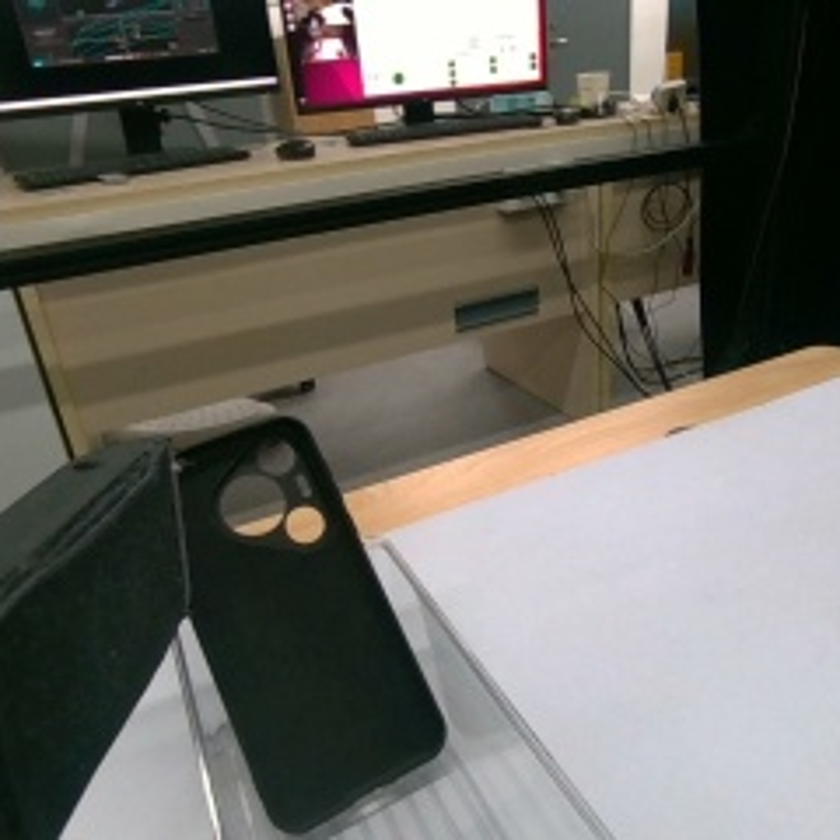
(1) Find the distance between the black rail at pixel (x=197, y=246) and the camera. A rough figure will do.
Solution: The black rail at pixel (x=197, y=246) lies at roughly 104 centimeters from the camera.
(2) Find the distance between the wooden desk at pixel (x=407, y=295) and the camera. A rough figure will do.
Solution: The wooden desk at pixel (x=407, y=295) lies at roughly 156 centimeters from the camera.
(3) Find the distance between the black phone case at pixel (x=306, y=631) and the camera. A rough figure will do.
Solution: The black phone case at pixel (x=306, y=631) lies at roughly 32 centimeters from the camera.
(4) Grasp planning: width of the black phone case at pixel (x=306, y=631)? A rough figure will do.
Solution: In reality, the black phone case at pixel (x=306, y=631) is 8 centimeters wide.
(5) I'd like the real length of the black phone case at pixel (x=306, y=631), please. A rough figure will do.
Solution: The estimate for the length of the black phone case at pixel (x=306, y=631) is 16 centimeters.
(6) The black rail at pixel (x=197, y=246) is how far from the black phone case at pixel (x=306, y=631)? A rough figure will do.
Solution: The distance from the black phone case at pixel (x=306, y=631) to the black rail at pixel (x=197, y=246) is 84 centimeters.
